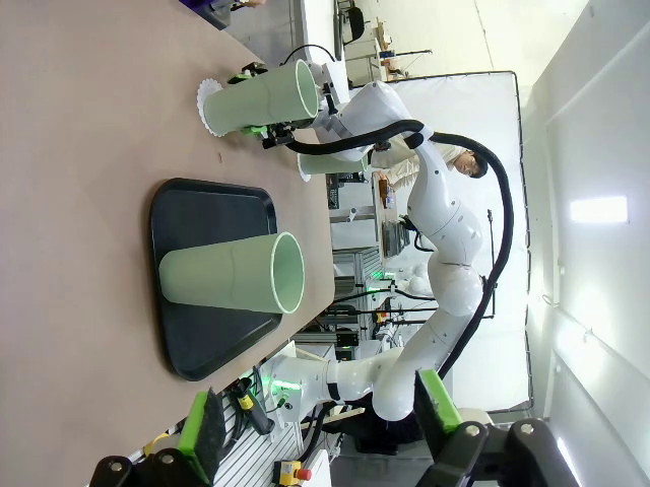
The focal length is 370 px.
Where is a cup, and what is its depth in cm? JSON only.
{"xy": [256, 273], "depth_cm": 35.3}
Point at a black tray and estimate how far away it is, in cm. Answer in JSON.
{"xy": [193, 213], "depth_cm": 48.7}
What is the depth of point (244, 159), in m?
0.663
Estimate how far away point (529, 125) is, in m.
3.329
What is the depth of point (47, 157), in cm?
25.7
